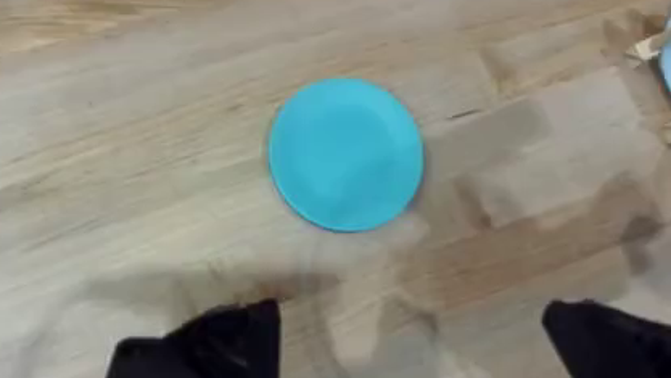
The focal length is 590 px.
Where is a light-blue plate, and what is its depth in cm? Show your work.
Pixel: (343, 145)
Edge pixels: (267, 155), (424, 155)
Apparent span = 424 - 267 = 157 px
True span ≈ 11.7 cm
Distance = focal length * true span / apparent span = 590 * 11.7 / 157 = 44.0 cm
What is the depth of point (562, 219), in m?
0.453
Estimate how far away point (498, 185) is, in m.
0.449
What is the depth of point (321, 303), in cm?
42.2
